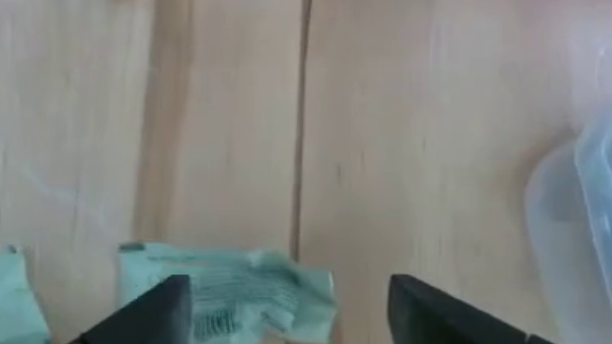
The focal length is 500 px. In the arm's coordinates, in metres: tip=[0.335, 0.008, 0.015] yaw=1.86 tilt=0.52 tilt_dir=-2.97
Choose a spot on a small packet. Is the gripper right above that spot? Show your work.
Small packet: at (260, 294)
Spot straight below the gripper: (287, 300)
Gap right in the image ≈ -0.008 m
Gap up in the image ≈ 0.002 m
Image right, in the arm's axes = (cos(yaw), sin(yaw)) = (cos(1.86), sin(1.86)) = (-0.285, 0.958)
Image up, in the arm's axes = (-sin(yaw), cos(yaw)) = (-0.958, -0.285)
Move = gap right × image right + gap up × image up = -0.008 × (-0.285, 0.958) + 0.002 × (-0.958, -0.285) = (0.000, -0.008) m
Target = tip + move = (0.335, 0.008) + (0.000, -0.008) = (0.335, 0.000) m
Distance to move = √(0.000² + (-0.008)²) = 0.008 m
Lined up (within 0.02 m)? 0.008 < 0.02, so yes
